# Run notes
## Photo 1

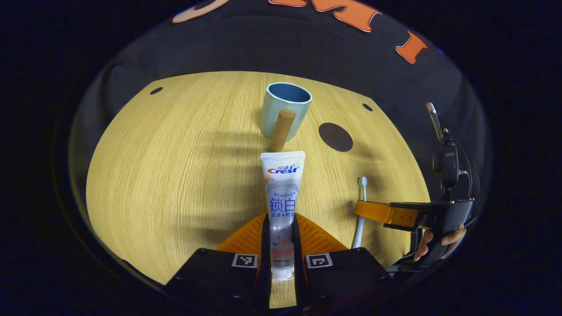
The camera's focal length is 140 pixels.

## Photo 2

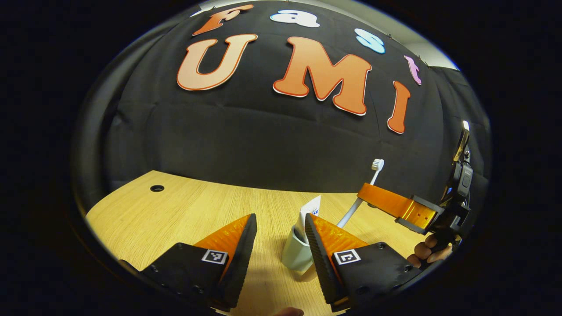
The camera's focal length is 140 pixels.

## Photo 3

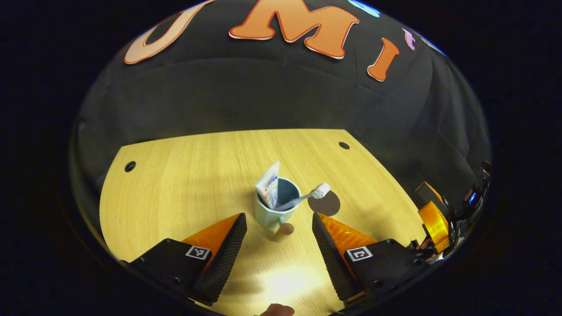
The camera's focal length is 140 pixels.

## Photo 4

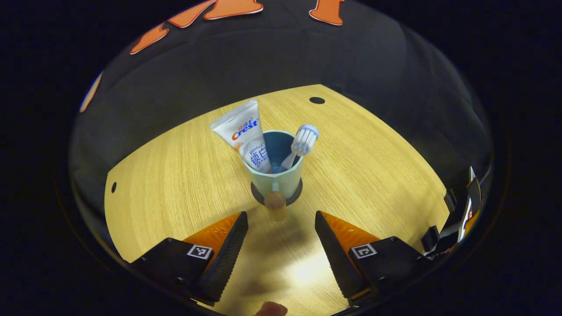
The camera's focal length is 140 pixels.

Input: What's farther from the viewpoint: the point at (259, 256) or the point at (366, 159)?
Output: The point at (366, 159)
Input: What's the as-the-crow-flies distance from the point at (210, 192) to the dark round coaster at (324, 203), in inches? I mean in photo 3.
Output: 12.0 in
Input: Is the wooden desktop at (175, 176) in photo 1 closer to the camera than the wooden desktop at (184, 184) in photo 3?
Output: Yes
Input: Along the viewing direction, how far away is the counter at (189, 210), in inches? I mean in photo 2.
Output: 11.9 in
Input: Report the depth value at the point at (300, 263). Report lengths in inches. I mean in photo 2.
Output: 7.3 in
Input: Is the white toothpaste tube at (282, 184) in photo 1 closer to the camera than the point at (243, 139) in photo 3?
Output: Yes
